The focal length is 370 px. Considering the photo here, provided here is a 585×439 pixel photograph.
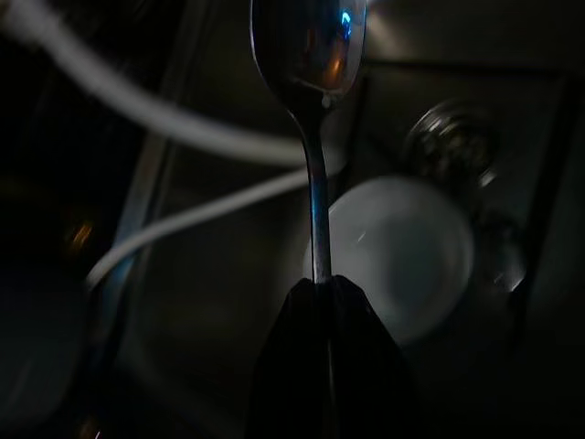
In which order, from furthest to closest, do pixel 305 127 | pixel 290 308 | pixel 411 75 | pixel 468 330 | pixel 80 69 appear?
pixel 411 75
pixel 468 330
pixel 80 69
pixel 305 127
pixel 290 308

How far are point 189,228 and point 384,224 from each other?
17.8 cm

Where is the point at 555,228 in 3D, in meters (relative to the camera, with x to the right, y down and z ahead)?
(0.206, 0.006, 0.295)

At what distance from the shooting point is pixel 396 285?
0.32 meters

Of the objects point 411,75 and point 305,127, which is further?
point 411,75

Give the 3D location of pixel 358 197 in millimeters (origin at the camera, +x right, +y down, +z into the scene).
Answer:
(59, -23, 359)

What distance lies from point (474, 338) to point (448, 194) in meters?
0.14

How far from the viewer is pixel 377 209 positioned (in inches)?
13.73

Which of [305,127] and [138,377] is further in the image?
[138,377]

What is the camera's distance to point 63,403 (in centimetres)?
26.3

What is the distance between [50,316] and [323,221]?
236 mm

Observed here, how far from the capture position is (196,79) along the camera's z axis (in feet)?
1.18

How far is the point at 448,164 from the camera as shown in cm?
36.9

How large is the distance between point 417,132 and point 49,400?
40.1 cm

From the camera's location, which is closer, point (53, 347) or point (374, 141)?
point (53, 347)

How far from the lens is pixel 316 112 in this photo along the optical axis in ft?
0.41

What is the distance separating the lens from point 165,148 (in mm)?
339

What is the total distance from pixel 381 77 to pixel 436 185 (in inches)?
6.41

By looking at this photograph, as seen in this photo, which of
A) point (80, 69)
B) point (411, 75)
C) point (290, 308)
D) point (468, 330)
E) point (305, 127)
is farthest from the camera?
point (411, 75)

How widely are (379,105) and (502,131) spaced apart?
0.14 metres

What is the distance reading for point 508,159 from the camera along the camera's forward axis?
33.5 centimetres

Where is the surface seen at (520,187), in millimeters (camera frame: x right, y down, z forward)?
(194, -29, 320)

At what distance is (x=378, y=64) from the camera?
0.45 metres
